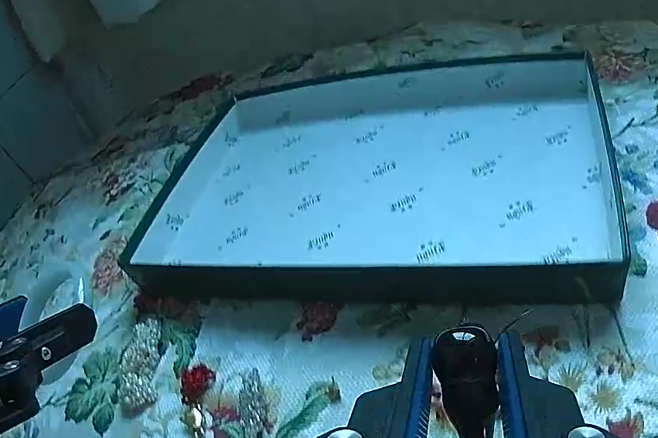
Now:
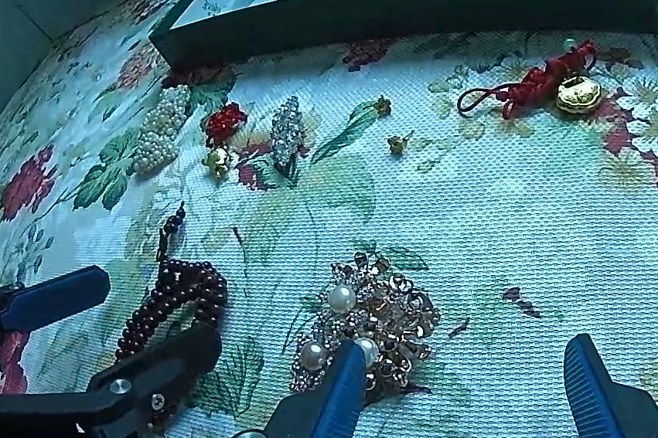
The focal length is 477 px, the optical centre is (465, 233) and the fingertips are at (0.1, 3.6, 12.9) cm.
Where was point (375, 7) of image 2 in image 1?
[321, 281]
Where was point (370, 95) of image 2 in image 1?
[322, 374]
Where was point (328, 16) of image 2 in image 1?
[279, 283]
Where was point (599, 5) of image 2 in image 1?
[529, 287]
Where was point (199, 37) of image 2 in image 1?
[164, 276]
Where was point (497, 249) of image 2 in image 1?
out of view
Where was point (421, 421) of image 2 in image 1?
out of view
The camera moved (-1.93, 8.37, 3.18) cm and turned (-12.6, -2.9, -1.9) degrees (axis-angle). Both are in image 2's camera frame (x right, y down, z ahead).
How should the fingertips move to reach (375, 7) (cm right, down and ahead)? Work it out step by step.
Match in image 1: (321, 281)
Lens distortion: too large to triangulate
Depth ≈ 21.8 cm
Right of the camera ≈ -4.5 cm
Down from the camera ≈ -11.4 cm
From the fingertips = (right, down, depth) − fingertips = (-4.5, -11.4, 21.8) − (0.1, 3.6, 12.9) = (-4.6, -15.0, 8.9) cm
Would the fingertips close on that exact spot? no
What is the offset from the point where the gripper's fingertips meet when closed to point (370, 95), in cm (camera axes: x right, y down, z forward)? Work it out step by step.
Match in image 1: (322, 374)
Lens distortion: too large to triangulate
Depth ≈ 21.6 cm
Right of the camera ≈ -4.5 cm
Down from the camera ≈ -6.5 cm
From the fingertips = (right, down, depth) − fingertips = (-4.5, -6.5, 21.6) − (0.1, 3.6, 12.9) = (-4.6, -10.1, 8.7) cm
Would the fingertips close on that exact spot? no
